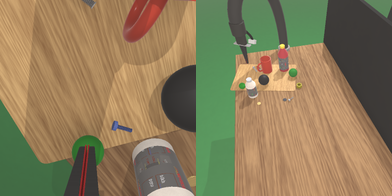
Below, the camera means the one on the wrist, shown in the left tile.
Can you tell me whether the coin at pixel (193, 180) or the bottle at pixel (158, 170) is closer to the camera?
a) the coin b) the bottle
b) the bottle
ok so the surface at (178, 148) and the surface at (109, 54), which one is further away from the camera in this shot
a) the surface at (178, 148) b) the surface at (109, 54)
a) the surface at (178, 148)
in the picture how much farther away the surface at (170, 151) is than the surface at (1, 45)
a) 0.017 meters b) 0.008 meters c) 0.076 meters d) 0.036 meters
d) 0.036 meters
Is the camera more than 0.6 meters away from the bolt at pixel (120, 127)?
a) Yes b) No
b) No
